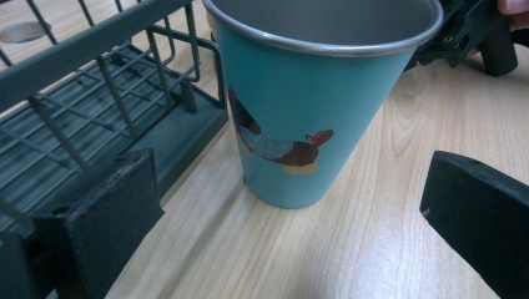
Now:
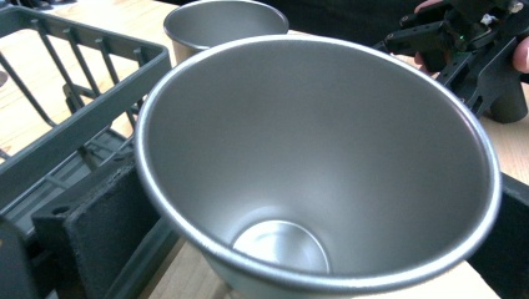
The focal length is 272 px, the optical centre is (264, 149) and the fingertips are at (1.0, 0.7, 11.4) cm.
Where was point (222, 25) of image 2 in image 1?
out of view
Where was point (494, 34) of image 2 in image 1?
out of view
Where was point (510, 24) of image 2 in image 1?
out of view
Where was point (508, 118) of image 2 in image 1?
[500, 72]
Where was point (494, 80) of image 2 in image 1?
[480, 21]
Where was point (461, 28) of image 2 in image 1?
out of view
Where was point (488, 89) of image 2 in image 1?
[474, 29]
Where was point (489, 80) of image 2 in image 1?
[475, 21]
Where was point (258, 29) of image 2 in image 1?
out of view
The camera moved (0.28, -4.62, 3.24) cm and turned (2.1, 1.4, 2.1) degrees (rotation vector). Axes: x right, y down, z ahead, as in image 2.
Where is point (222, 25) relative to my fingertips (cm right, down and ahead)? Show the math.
Same point in image 1: out of view, so can't triangulate
Depth by eye ≈ 20.7 cm
Right of the camera ≈ -3.2 cm
Down from the camera ≈ -9.6 cm
From the fingertips = (right, down, depth) - fingertips = (-3.2, -9.6, 20.7) - (1.0, 0.7, 11.4) = (-4.2, -10.3, 9.3) cm
Would closing now pinch that exact spot? no
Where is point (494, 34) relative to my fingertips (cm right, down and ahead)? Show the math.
Same point in image 1: out of view, so can't triangulate
Depth by eye ≈ 17.3 cm
Right of the camera ≈ 14.8 cm
Down from the camera ≈ -7.5 cm
From the fingertips = (right, down, depth) - fingertips = (14.8, -7.5, 17.3) - (1.0, 0.7, 11.4) = (13.8, -8.2, 5.9) cm
Would closing now pinch that exact spot? no
